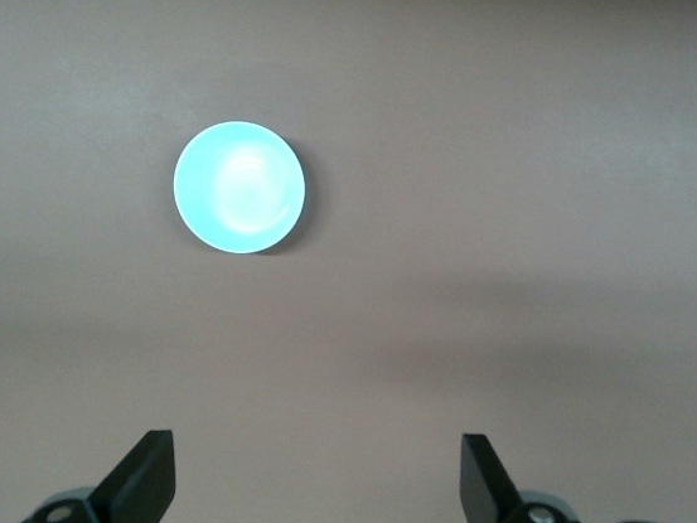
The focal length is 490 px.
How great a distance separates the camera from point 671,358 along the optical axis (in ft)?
1.70

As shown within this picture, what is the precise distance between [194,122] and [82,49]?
127 millimetres

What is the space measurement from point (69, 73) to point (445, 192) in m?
0.39

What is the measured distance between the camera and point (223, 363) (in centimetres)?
52.0

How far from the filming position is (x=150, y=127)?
1.595 feet

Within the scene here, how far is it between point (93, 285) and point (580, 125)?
1.718ft

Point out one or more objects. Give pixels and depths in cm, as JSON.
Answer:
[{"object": "blue bowl", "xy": [240, 188], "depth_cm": 48.6}]

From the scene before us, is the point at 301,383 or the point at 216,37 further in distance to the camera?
the point at 301,383

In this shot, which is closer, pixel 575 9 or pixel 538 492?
pixel 575 9

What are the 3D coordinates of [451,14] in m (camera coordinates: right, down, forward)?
(0.100, -0.239, 0.470)

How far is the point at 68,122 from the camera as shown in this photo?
486mm

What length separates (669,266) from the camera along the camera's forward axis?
50.4cm

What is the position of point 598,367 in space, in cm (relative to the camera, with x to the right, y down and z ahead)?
(27.0, 11.5, 51.9)

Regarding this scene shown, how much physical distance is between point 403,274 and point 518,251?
12.1cm

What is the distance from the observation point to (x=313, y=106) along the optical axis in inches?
19.00

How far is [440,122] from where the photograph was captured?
0.48m

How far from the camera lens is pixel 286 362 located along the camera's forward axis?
0.52m
